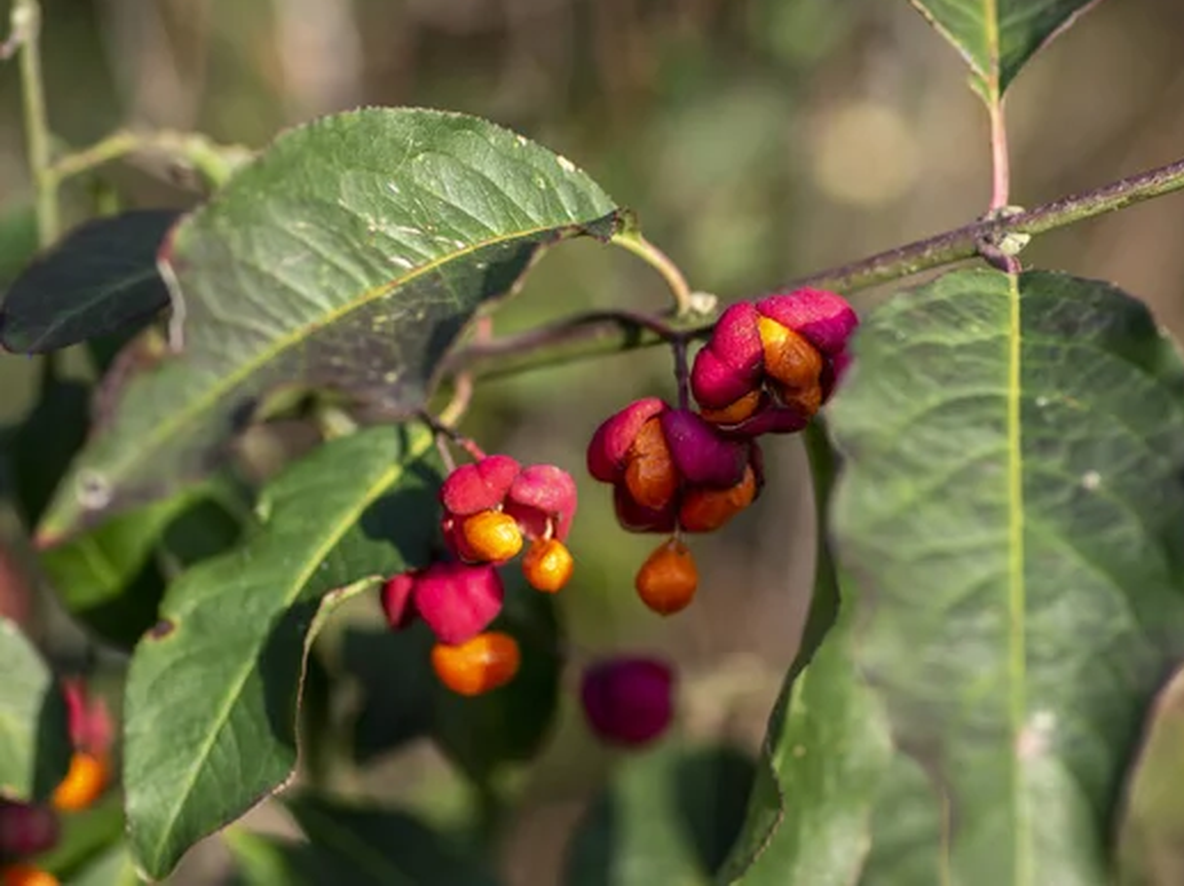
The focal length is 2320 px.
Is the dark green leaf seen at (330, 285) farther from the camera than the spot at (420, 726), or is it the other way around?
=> the spot at (420, 726)
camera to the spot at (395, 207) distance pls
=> 17.9 centimeters
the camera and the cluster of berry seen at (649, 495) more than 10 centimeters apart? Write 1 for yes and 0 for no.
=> 1
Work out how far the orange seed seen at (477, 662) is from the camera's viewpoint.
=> 20.1 centimeters
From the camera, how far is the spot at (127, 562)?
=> 22.9 centimeters
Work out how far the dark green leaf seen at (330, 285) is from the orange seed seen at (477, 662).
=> 4.1 centimeters
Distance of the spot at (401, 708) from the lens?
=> 26.1 centimeters
